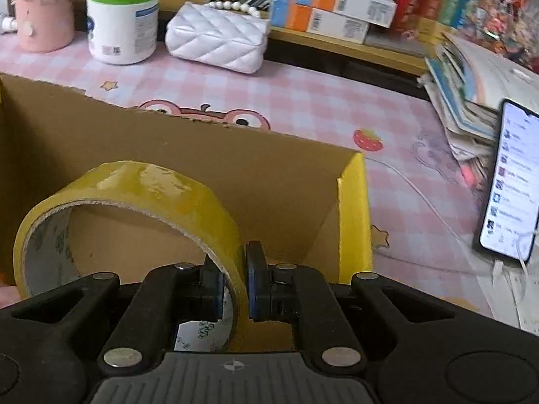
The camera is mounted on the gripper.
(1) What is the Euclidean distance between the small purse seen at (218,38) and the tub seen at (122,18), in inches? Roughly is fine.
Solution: 5
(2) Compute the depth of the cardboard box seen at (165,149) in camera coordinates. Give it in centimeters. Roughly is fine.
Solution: 22
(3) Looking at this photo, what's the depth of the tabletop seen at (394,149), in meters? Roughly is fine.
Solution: 0.40
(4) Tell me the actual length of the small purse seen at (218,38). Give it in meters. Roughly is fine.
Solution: 0.12
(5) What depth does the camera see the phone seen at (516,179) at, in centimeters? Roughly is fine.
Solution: 29
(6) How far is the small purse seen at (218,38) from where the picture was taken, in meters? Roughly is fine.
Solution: 0.43
